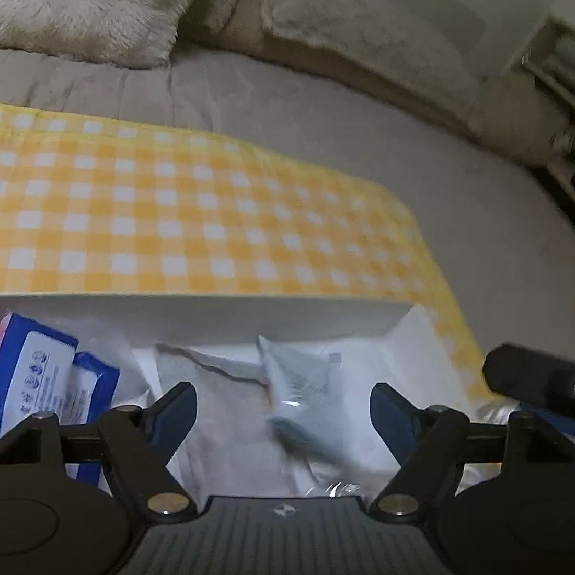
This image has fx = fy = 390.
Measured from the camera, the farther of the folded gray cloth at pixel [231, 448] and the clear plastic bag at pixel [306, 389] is the clear plastic bag.
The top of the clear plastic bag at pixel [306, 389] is 2.7 cm above the tabletop.
